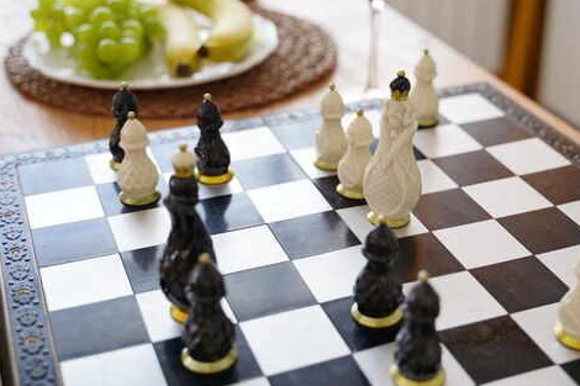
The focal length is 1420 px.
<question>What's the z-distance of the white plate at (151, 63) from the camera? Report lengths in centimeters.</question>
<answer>151 centimeters</answer>
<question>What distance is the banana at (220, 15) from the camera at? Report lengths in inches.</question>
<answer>62 inches</answer>
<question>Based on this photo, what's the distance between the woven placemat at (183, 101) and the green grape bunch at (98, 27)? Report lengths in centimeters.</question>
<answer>12 centimeters</answer>
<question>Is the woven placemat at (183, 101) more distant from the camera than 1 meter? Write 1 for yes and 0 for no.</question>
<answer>1</answer>
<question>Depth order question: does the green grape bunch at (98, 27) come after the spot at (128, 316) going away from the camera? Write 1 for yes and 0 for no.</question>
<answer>1</answer>
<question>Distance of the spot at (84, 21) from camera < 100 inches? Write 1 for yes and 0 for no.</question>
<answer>1</answer>
